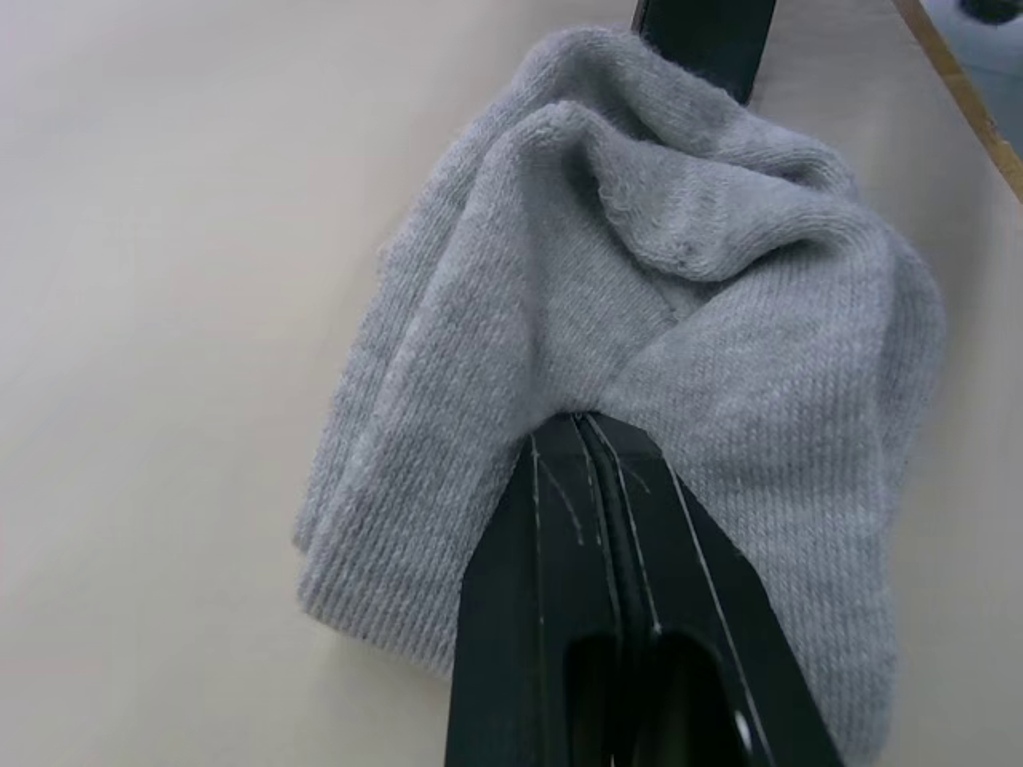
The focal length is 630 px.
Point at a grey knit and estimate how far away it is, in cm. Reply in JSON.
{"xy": [627, 248], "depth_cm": 10.3}
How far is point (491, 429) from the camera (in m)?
0.080
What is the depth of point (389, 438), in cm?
7.7
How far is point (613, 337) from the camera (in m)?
0.097
